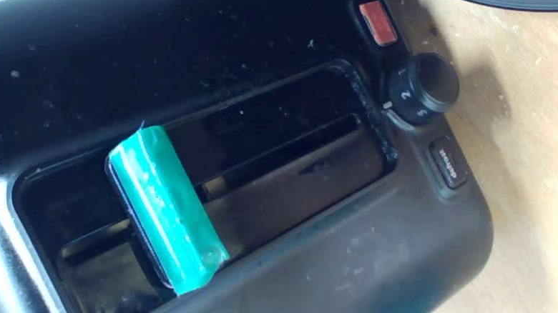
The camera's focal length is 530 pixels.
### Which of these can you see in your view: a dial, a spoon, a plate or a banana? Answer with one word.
Dial

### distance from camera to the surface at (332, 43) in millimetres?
about 256 millimetres

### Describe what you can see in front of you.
A dark, glossy appliance that looks like a toaster fills most of the view, with a long recessed slot in its top and a block wrapped in shiny teal material lying across it. Along its right side are a reddish button, a round black dial with numbers and a black button with pale lettering. It sits on a light wood-coloured surface.

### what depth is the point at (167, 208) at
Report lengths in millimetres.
about 174 millimetres

